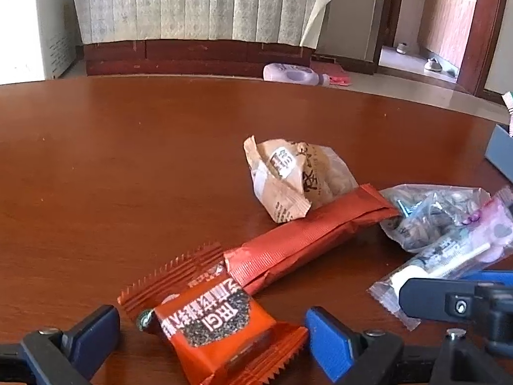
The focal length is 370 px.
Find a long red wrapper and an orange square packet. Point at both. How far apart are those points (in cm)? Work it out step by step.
Long red wrapper: at (303, 242), depth ≈ 18.4 cm
Orange square packet: at (214, 336), depth ≈ 13.4 cm
Difference across the image ≈ 5.6 cm
Depth difference = 18.4 − 13.4 = 5.0 cm
Distance = √(difference across the image² + depth difference²) = √(5.6² + 5.0²) = 7.5 cm
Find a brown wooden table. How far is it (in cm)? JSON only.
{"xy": [16, 193], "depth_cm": 23.2}
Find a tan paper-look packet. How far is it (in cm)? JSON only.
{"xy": [292, 174], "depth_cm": 19.4}
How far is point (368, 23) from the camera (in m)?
1.85
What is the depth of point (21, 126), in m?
0.31
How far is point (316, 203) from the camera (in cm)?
19.9
